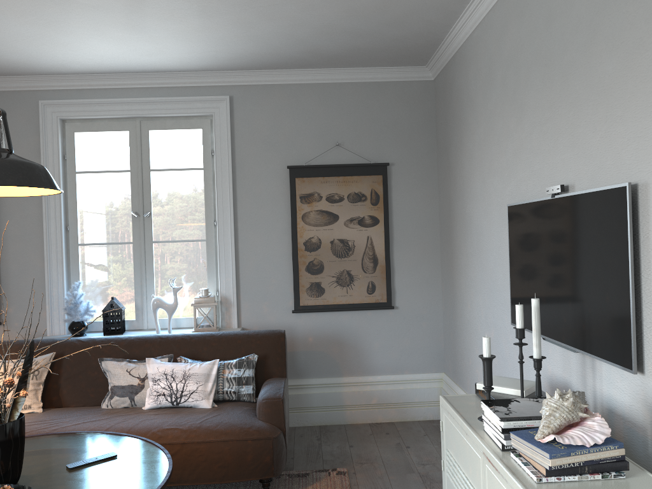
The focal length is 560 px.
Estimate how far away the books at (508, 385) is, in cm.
225.7
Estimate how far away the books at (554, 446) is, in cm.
159.6
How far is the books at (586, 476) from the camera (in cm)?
161.0
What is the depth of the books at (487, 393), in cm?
223.2
